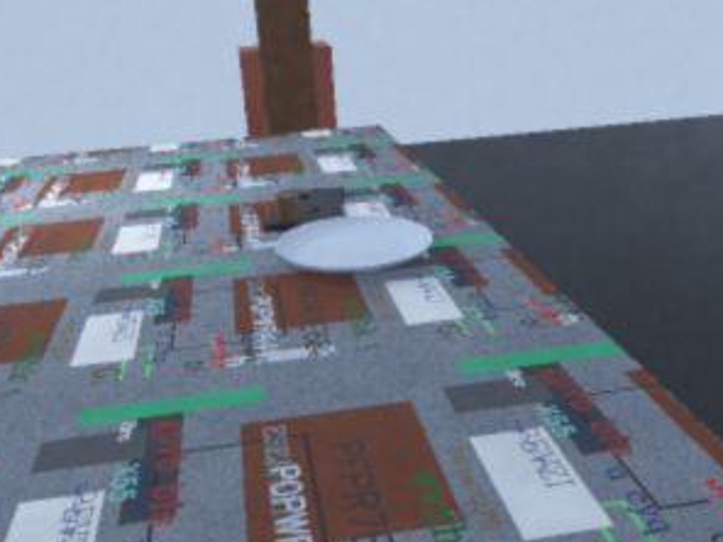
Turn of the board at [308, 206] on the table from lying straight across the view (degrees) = 88
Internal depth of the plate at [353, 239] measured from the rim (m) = 0.015
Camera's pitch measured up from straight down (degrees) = 69
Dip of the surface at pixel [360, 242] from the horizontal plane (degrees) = 1
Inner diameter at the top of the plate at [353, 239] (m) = 0.194
